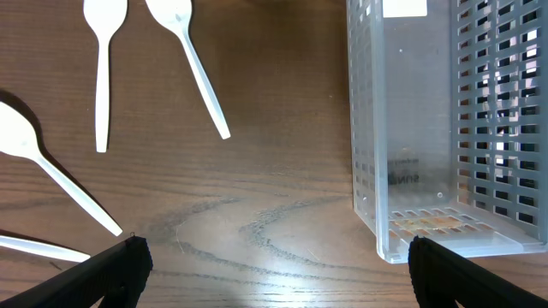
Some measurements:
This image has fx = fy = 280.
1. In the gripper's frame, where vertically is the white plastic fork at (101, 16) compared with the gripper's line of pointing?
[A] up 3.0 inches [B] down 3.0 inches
[A] up 3.0 inches
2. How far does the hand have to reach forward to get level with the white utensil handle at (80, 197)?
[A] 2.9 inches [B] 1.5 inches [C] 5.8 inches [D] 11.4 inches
[C] 5.8 inches
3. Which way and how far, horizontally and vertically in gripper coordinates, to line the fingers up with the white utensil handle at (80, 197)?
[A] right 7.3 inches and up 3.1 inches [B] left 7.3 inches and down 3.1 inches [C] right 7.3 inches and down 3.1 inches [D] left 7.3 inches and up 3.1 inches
[B] left 7.3 inches and down 3.1 inches
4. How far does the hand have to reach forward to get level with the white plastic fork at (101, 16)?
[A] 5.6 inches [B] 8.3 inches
[B] 8.3 inches
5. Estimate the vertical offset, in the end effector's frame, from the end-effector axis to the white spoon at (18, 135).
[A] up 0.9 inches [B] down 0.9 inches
[B] down 0.9 inches
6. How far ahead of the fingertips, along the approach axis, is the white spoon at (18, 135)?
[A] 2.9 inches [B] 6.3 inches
[B] 6.3 inches
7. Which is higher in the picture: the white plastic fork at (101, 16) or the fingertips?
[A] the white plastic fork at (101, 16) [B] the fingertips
[A] the white plastic fork at (101, 16)
